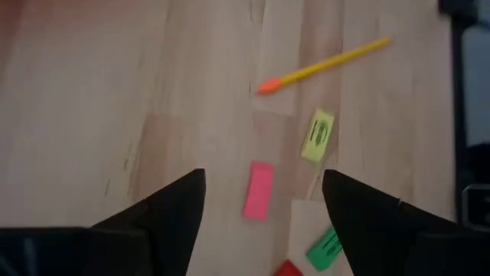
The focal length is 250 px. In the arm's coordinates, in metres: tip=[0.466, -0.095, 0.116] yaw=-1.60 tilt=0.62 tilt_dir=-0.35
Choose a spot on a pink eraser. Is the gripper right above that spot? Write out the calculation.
Pink eraser: pixel (259, 188)
Going straight down, the gripper lands at: (229, 192)
Gap right in the picture ≈ 0.027 m
Gap up in the picture ≈ 0.003 m
Picture right, in the arm's axes = (cos(yaw), sin(yaw)) = (cos(-1.60), sin(-1.60)) = (-0.029, -1.000)
Picture up, in the arm's axes = (-sin(yaw), cos(yaw)) = (1.000, -0.029)
Move = gap right × picture right + gap up × picture up = 0.027 × (-0.029, -1.000) + 0.003 × (1.000, -0.029) = (0.002, -0.027) m
New position = tip + move = (0.466, -0.095) + (0.002, -0.027) = (0.468, -0.122) m
Distance to move = √(0.002² + (-0.027)²) = 0.027 m
Lined up (within 0.02 m)? 0.027 ≥ 0.02, so no
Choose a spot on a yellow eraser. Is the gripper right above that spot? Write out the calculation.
Yellow eraser: pixel (318, 136)
Going straight down, the gripper lands at: (229, 192)
Gap right in the picture ≈ 0.085 m
Gap up in the picture ≈ 0.055 m
Picture right, in the arm's axes = (cos(yaw), sin(yaw)) = (cos(-1.60), sin(-1.60)) = (-0.029, -1.000)
Picture up, in the arm's axes = (-sin(yaw), cos(yaw)) = (1.000, -0.029)
Move = gap right × picture right + gap up × picture up = 0.085 × (-0.029, -1.000) + 0.055 × (1.000, -0.029) = (0.053, -0.087) m
New position = tip + move = (0.466, -0.095) + (0.053, -0.087) = (0.519, -0.182) m
Distance to move = √(0.053² + (-0.087)²) = 0.102 m
Lined up (within 0.02 m)? 0.102 ≥ 0.02, so no
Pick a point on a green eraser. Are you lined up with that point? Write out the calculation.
Green eraser: pixel (327, 247)
Going straight down, the gripper lands at: (229, 192)
Gap right in the picture ≈ 0.091 m
Gap up in the picture ≈ -0.049 m
Picture right, in the arm's axes = (cos(yaw), sin(yaw)) = (cos(-1.60), sin(-1.60)) = (-0.029, -1.000)
Picture up, in the arm's axes = (-sin(yaw), cos(yaw)) = (1.000, -0.029)
Move = gap right × picture right + gap up × picture up = 0.091 × (-0.029, -1.000) + (-0.049) × (1.000, -0.029) = (-0.052, -0.090) m
New position = tip + move = (0.466, -0.095) + (-0.052, -0.090) = (0.414, -0.185) m
Distance to move = √((-0.052)² + (-0.090)²) = 0.104 m
Lined up (within 0.02 m)? 0.104 ≥ 0.02, so no
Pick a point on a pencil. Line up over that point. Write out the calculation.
Pencil: pixel (325, 66)
Going straight down, the gripper lands at: (229, 192)
Gap right in the picture ≈ 0.095 m
Gap up in the picture ≈ 0.128 m
Picture right, in the arm's axes = (cos(yaw), sin(yaw)) = (cos(-1.60), sin(-1.60)) = (-0.029, -1.000)
Picture up, in the arm's axes = (-sin(yaw), cos(yaw)) = (1.000, -0.029)
Move = gap right × picture right + gap up × picture up = 0.095 × (-0.029, -1.000) + 0.128 × (1.000, -0.029) = (0.125, -0.099) m
New position = tip + move = (0.466, -0.095) + (0.125, -0.099) = (0.591, -0.194) m
Distance to move = √(0.125² + (-0.099)²) = 0.159 m
Lined up already (within 0.02 m)? 0.159 ≥ 0.02, so no
